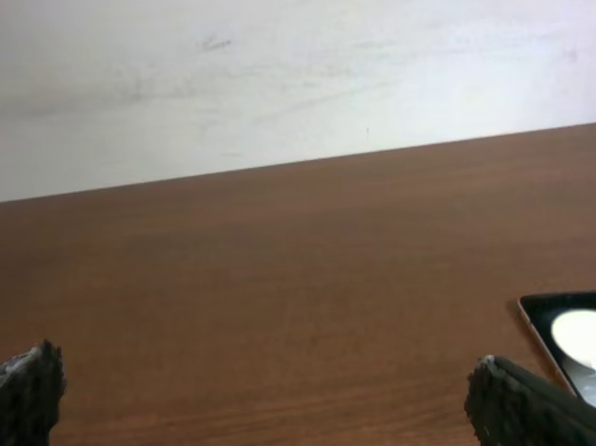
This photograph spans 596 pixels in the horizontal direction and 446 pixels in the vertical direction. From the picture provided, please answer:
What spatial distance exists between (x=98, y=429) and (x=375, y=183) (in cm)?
38.9

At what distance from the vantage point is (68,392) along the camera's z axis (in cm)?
30.8

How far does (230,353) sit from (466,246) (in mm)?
235

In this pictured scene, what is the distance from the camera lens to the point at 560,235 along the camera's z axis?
413 millimetres

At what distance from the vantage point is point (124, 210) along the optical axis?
55.1cm

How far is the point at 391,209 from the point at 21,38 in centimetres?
48.1

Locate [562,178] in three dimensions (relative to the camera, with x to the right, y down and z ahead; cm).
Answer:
(29.5, -5.0, 50.5)

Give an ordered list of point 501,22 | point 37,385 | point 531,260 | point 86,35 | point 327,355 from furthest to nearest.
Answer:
point 501,22 > point 86,35 > point 531,260 > point 327,355 > point 37,385

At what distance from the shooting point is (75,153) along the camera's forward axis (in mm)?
584

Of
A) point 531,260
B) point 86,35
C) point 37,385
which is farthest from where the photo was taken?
point 86,35

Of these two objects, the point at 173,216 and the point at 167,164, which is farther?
the point at 167,164

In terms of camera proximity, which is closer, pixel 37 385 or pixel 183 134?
pixel 37 385

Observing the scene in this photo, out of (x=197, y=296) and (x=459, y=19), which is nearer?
(x=197, y=296)

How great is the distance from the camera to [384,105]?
591 mm

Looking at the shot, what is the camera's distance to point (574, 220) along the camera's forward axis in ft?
1.42

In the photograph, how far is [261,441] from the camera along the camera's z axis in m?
0.27

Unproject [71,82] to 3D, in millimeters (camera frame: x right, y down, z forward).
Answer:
(-286, -178, 537)

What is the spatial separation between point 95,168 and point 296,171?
0.28m

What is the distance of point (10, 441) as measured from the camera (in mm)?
76

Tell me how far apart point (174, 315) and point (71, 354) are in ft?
0.28

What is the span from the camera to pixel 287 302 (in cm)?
37.0

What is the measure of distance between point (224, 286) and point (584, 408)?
1.136 ft

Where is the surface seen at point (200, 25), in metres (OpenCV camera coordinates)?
(-0.117, -0.237, 0.519)
